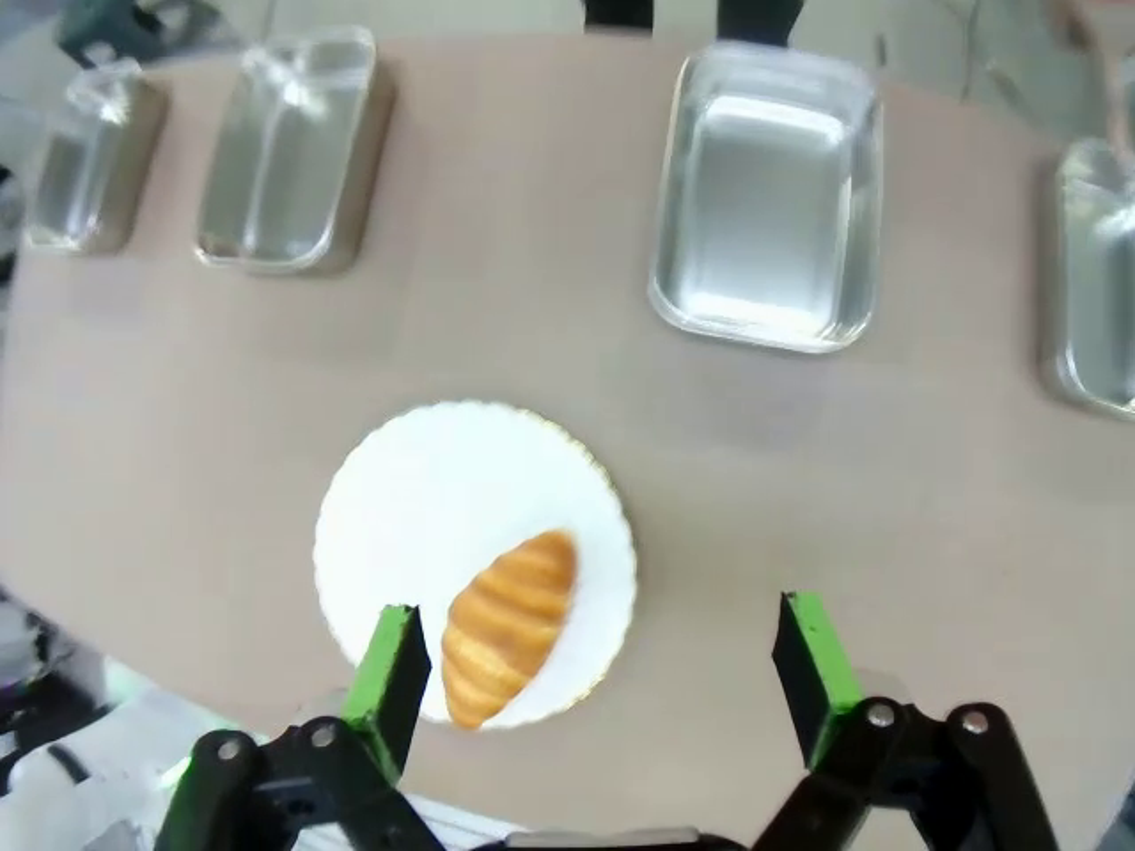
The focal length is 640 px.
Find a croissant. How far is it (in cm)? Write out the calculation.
Location: (506, 619)
Edge pixels: (468, 586), (544, 661)
Size in pixels = sqrt((544 - 468)**2 + (661 - 586)**2) = 107 px
Real size ~ 6.5 cm
Depth = focal length * real size / size in pixels = 640 * 6.5 / 107 = 38.9 cm
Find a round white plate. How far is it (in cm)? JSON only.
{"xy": [454, 483], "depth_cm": 40.9}
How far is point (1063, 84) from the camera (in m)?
1.053
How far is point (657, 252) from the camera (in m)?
0.342
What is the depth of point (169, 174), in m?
0.466
